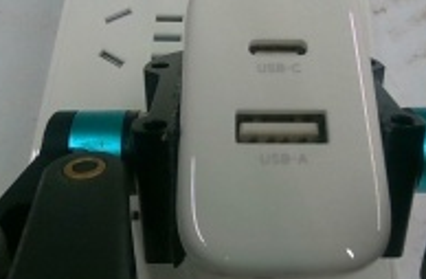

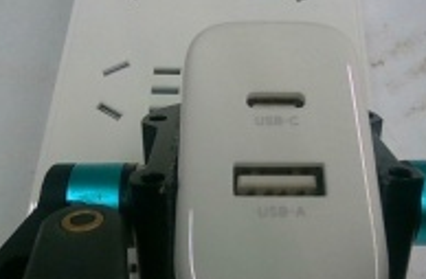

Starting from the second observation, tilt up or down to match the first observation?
down

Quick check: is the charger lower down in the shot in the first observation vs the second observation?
no

